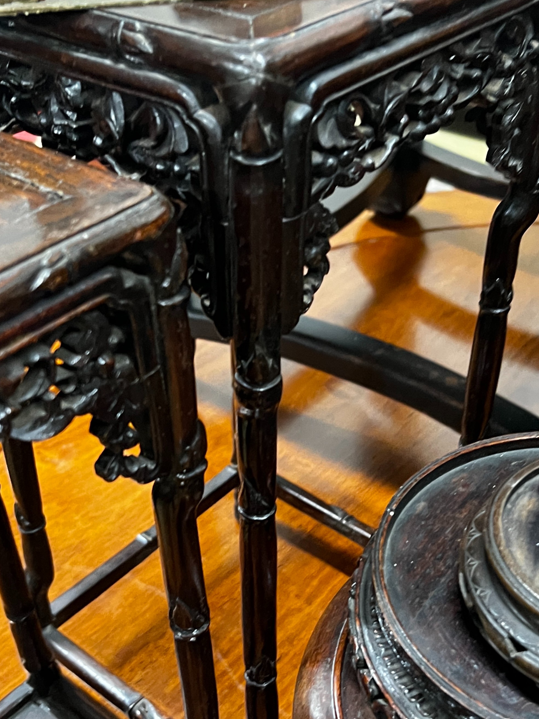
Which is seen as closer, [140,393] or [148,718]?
[140,393]

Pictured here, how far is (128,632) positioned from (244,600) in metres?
0.47

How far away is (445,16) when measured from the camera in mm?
647

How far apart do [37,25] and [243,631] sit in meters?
0.50

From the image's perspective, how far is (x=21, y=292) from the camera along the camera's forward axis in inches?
17.6

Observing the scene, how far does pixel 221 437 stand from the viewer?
148cm

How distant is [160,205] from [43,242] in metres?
0.07

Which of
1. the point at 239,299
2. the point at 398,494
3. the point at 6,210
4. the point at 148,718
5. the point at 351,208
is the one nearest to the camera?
the point at 6,210

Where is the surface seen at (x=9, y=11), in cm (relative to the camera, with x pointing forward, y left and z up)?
(60, 17, 23)

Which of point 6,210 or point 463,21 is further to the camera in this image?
point 463,21

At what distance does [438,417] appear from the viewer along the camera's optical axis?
1306 millimetres

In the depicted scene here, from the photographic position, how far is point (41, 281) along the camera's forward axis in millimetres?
452

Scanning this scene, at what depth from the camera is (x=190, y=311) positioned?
1.49 meters

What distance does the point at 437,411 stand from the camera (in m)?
1.31

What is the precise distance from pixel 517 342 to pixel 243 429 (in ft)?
3.78

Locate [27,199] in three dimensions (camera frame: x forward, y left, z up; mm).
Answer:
(509, 137, 91)

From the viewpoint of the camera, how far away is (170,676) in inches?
43.3

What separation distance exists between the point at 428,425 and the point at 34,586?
2.46 feet

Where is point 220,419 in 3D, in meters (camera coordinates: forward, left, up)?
(1.52, 0.08, -0.10)

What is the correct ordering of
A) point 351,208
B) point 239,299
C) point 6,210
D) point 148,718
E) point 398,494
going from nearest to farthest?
point 6,210, point 239,299, point 398,494, point 148,718, point 351,208

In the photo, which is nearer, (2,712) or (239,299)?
(239,299)

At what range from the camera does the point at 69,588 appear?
1141mm

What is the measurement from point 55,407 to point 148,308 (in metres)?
0.08
